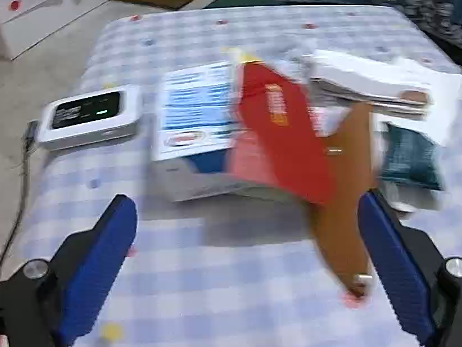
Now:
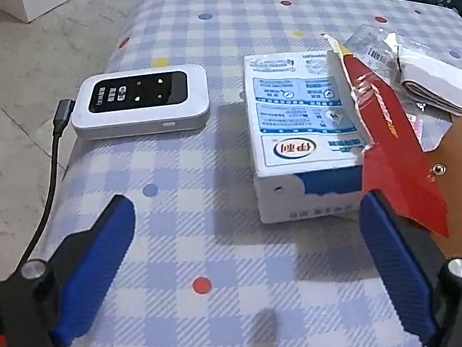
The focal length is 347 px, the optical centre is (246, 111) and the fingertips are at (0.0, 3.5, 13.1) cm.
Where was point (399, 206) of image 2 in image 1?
[268, 181]
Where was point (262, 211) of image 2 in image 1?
[169, 191]
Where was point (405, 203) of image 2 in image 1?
[276, 178]
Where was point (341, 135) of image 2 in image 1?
[228, 126]
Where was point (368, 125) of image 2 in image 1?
[245, 116]
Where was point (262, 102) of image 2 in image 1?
[169, 108]
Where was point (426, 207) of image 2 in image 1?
[309, 182]
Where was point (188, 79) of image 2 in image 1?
[125, 96]
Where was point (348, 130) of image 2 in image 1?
[235, 122]
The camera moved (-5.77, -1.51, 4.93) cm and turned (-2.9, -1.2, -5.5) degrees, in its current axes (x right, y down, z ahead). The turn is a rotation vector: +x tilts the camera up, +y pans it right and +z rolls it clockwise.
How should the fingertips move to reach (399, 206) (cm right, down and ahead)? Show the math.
Match in image 1: (268, 181)
Lens distortion: too large to triangulate
Estimated depth ≈ 14.3 cm
Right of the camera ≈ 7.0 cm
Down from the camera ≈ 4.3 cm
Offset = (right, down, depth) - fingertips = (7.0, 4.3, 14.3) - (0.0, 3.5, 13.1) = (7.0, 0.8, 1.2) cm
Between the fingers? no
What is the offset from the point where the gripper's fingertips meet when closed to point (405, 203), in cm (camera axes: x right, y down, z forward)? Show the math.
Match in image 1: (276, 178)
Lens distortion: too large to triangulate
Estimated depth ≈ 14.2 cm
Right of the camera ≈ 7.2 cm
Down from the camera ≈ 4.1 cm
Offset = (right, down, depth) - fingertips = (7.2, 4.1, 14.2) - (0.0, 3.5, 13.1) = (7.2, 0.6, 1.1) cm
Between the fingers? no
